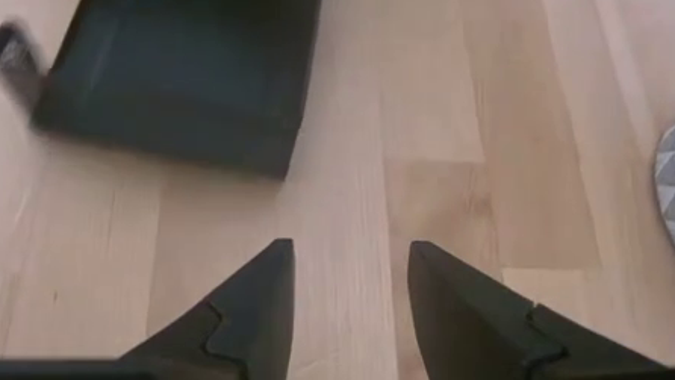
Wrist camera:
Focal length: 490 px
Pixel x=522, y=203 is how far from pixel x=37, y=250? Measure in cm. About 19.8cm.
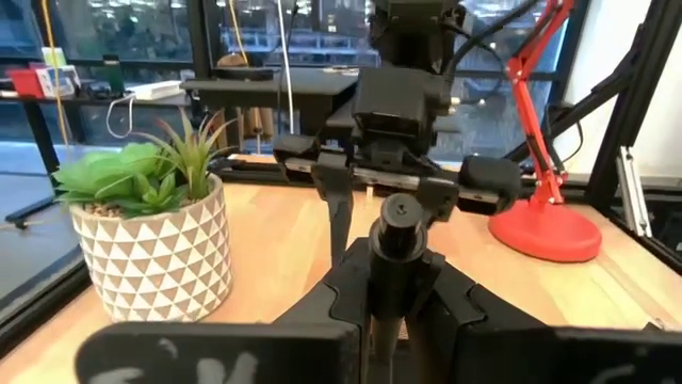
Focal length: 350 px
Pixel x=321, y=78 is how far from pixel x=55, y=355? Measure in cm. About 94.5cm.
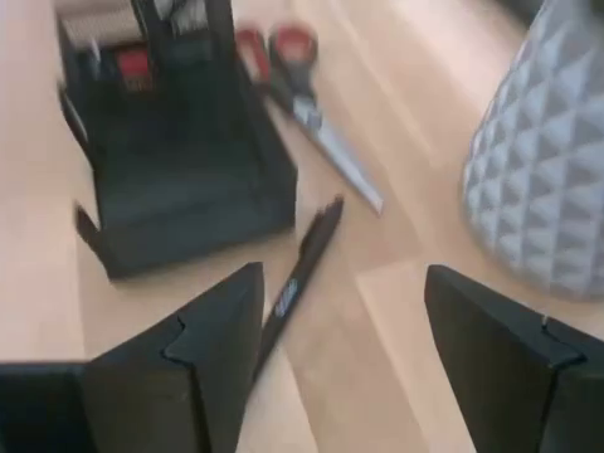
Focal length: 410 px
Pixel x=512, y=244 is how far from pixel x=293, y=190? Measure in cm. About 12.2cm.
